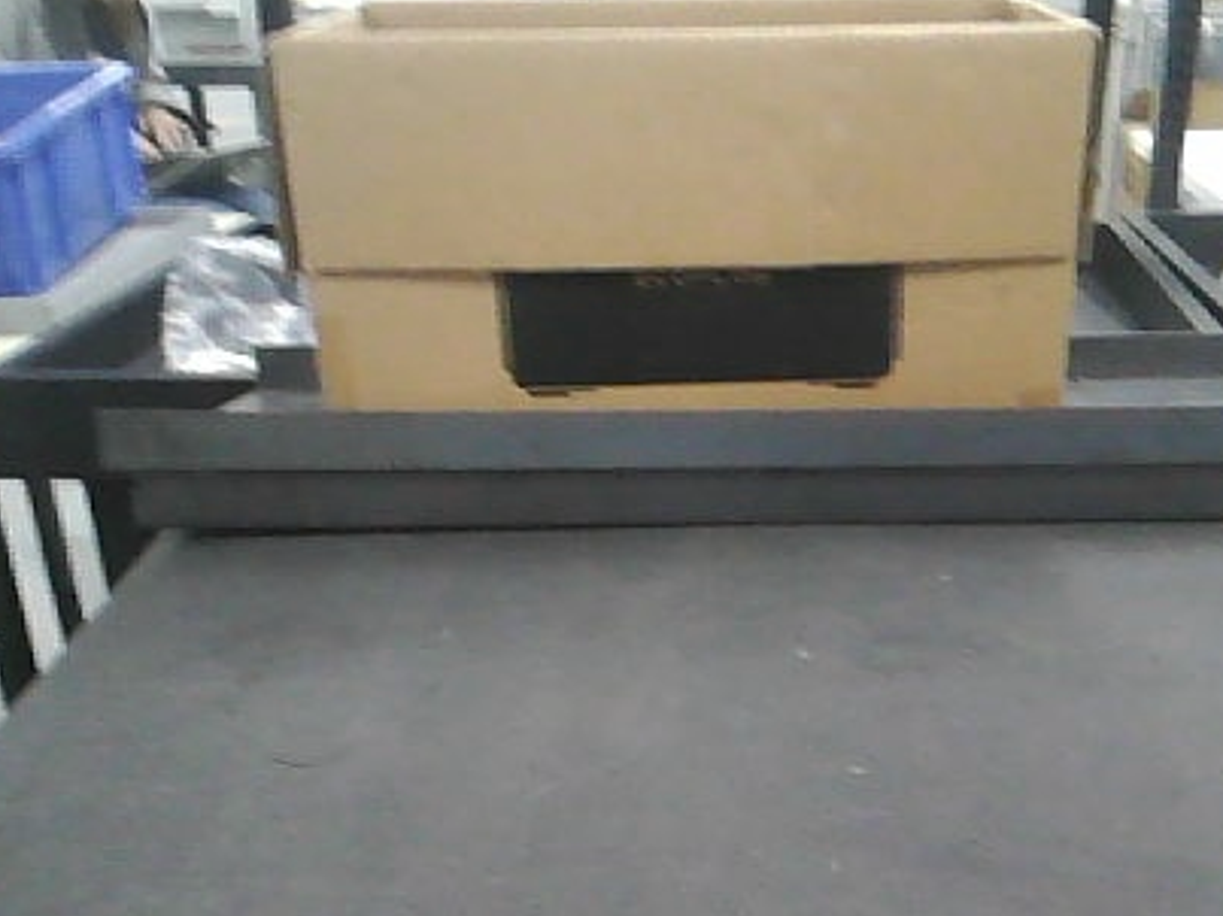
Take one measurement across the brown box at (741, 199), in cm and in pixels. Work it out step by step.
True size ≈ 45.9 cm
Endpoints: (293, 203), (1085, 197)
Size in the image = √((1085 − 293)² + (203 − 197)²) = 792 px
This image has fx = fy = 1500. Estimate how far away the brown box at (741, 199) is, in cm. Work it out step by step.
Depth = focal length × true size ÷ size in the image = 1500 × 45.9 ÷ 792 = 86.9 cm
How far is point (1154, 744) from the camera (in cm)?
72.1
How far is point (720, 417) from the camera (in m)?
0.910
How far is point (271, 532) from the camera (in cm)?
95.5
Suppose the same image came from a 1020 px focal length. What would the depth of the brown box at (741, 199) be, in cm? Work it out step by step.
Depth = focal length × true size ÷ size in the image = 1020 × 45.9 ÷ 792 = 59.1 cm
